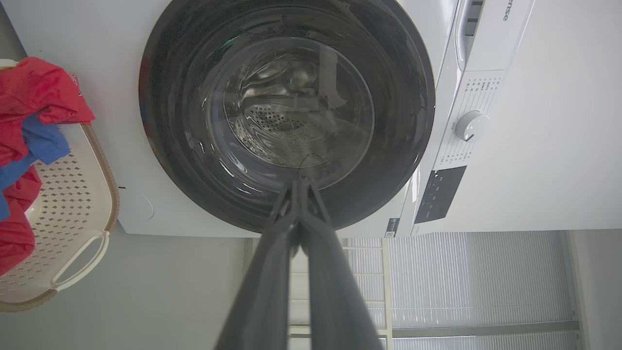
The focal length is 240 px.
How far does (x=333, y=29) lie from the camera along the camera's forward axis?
0.337 m

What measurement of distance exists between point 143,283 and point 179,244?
0.644ft

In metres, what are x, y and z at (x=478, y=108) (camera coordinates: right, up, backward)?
(0.309, 0.111, -0.427)

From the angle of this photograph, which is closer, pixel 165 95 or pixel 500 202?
pixel 165 95

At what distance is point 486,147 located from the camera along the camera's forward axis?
19.03 inches

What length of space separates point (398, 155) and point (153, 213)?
1.878 feet

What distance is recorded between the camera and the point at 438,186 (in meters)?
0.522

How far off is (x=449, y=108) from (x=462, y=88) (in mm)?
37

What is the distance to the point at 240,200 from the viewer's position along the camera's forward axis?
494 mm

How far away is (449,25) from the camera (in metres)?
0.345

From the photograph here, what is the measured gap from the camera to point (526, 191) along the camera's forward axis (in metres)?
0.567

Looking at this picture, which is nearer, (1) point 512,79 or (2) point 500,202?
(1) point 512,79

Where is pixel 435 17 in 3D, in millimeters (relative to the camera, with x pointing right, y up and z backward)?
(185, 223, -341)

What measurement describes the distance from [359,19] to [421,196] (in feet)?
1.260

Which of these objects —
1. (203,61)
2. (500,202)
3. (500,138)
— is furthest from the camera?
(500,202)

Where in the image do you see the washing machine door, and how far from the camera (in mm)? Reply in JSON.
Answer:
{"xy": [170, 122], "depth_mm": 399}

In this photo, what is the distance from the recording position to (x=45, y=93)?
0.308m

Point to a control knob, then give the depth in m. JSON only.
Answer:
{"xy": [470, 125], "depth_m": 0.429}

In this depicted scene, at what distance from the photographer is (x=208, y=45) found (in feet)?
1.144
